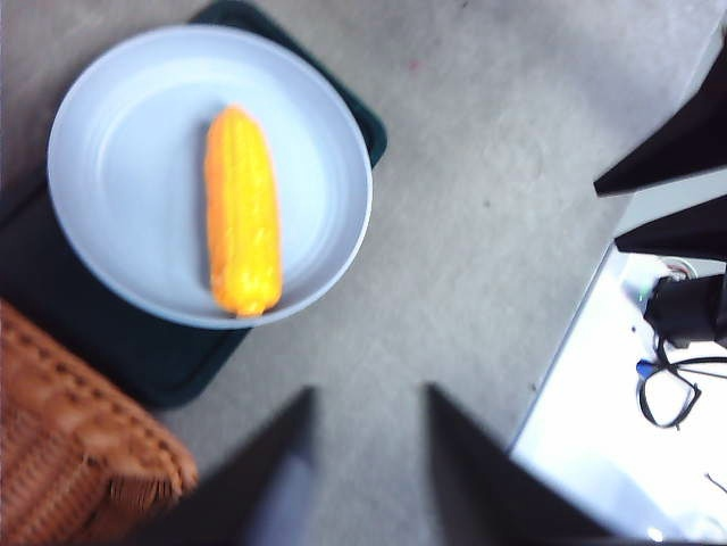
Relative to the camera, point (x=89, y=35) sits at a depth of thirty-five centimetres.
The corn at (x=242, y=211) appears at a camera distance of thirty-three centimetres.
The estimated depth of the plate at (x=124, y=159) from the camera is thirty-four centimetres.
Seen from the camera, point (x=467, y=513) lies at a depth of seven centimetres.
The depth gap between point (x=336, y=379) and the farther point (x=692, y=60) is twenty-two centimetres.
